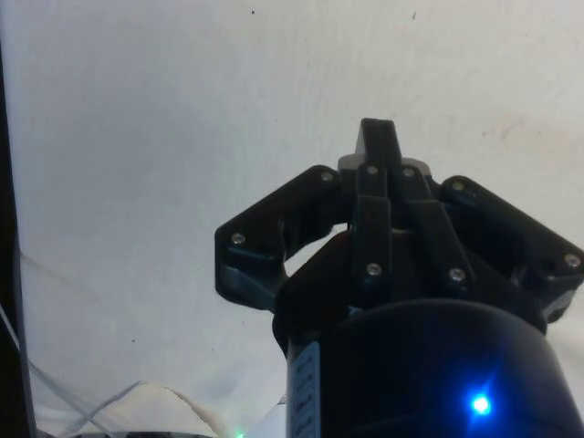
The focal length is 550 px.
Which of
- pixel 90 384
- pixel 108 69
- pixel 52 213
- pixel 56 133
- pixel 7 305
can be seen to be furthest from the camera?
pixel 90 384

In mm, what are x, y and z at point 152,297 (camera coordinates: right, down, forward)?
(-151, 74, 595)

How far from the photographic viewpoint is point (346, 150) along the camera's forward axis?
472 mm

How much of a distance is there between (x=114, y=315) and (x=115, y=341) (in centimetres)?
4.6

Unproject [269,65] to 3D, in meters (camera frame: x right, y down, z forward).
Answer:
(-0.018, -0.125, 0.426)

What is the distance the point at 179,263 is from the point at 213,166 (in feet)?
0.414

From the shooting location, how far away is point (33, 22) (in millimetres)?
410

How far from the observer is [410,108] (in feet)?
1.465

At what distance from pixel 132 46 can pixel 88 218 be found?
0.182m

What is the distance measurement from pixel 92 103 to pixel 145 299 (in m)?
0.230

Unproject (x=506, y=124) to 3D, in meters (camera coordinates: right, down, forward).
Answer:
(0.173, -0.085, 0.455)

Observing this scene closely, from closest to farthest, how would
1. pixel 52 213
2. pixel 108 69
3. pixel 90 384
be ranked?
pixel 108 69, pixel 52 213, pixel 90 384

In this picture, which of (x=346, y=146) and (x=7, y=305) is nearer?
(x=346, y=146)

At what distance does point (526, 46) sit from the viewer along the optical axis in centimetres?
41.3

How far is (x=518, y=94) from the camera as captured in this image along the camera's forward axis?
0.437m

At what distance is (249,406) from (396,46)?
487 millimetres

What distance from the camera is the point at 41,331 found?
0.633 metres

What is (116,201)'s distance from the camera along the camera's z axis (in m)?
0.513

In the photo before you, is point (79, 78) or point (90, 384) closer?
point (79, 78)

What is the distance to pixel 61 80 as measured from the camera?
43.8cm

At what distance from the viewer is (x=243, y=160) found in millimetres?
481

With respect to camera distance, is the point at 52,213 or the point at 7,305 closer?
the point at 52,213

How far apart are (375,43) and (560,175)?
207mm
